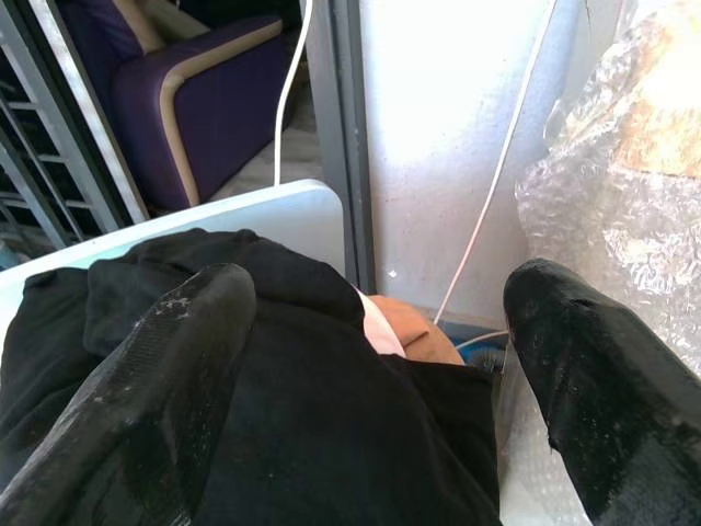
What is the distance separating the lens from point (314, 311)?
210 millimetres

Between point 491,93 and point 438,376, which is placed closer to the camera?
point 438,376

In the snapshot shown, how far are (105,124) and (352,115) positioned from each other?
78.1cm

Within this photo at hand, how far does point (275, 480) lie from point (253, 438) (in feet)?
0.053

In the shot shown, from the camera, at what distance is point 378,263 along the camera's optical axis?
3.403 feet

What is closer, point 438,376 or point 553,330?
point 553,330

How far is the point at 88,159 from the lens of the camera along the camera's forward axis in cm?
110.5

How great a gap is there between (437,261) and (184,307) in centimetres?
93.3

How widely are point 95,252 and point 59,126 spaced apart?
0.852 metres

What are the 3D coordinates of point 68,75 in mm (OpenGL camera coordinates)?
(-707, 454, -1096)

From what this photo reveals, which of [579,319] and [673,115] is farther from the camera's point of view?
[673,115]

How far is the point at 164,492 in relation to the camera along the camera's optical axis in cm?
6.1

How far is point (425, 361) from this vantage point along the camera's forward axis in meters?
0.308

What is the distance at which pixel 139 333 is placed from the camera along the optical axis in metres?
0.068

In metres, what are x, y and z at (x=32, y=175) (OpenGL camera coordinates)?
(-0.852, 0.221, -1.172)

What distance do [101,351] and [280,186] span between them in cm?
32.0

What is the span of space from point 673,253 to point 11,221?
5.192ft

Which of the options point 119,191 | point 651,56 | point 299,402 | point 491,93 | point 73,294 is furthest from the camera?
point 119,191

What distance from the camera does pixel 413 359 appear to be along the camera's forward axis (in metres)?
0.307

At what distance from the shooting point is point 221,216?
46.5cm

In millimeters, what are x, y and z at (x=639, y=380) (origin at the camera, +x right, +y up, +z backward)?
(39, -17, -61)

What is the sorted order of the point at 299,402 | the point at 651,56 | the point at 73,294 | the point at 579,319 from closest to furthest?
the point at 579,319
the point at 299,402
the point at 651,56
the point at 73,294

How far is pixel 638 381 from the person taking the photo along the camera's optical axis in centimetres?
6.1
